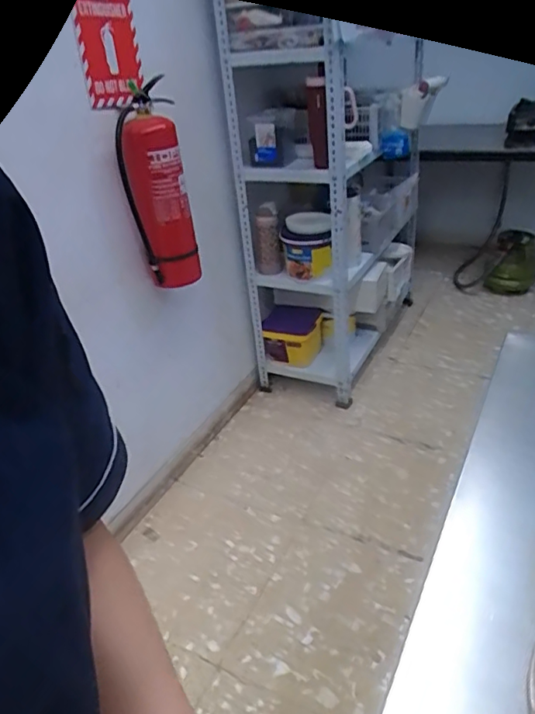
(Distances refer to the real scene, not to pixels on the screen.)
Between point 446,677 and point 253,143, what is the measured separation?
1.587 meters

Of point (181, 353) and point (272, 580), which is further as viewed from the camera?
point (181, 353)

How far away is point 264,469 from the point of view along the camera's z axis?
1.839 meters

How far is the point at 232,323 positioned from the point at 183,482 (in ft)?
1.999

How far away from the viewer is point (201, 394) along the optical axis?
203.9cm

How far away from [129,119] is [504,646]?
4.444 ft

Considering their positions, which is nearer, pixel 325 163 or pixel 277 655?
pixel 277 655

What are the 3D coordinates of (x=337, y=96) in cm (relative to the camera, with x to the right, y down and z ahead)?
(20.7, -76.6, 159.2)

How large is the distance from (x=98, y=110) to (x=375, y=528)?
1390 mm

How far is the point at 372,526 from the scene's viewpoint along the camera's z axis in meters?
1.616

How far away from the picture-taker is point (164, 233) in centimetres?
146.8

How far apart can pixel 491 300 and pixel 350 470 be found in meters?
1.311

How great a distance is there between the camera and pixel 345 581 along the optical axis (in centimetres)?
148.2

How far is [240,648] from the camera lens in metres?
1.351

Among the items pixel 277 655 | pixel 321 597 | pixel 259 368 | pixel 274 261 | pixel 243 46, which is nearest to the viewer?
pixel 277 655

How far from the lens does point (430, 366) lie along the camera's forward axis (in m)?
2.228

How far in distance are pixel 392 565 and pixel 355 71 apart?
5.217 ft

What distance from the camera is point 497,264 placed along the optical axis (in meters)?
2.704

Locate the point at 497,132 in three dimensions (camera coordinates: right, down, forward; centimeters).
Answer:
(103.6, -101.2, 243.5)

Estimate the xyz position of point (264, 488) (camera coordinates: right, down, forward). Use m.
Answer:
(-0.011, 0.431, 1.773)

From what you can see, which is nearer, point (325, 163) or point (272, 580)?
point (272, 580)

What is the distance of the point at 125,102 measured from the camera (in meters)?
1.363

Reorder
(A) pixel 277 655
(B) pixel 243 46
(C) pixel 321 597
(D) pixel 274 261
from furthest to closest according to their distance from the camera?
(D) pixel 274 261
(B) pixel 243 46
(C) pixel 321 597
(A) pixel 277 655
